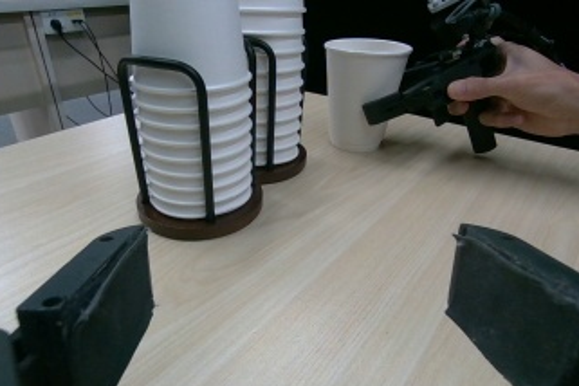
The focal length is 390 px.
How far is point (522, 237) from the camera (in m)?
0.311
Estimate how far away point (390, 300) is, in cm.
25.1
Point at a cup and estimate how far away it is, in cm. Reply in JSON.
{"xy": [367, 60], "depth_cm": 38.6}
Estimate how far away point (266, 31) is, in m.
0.314
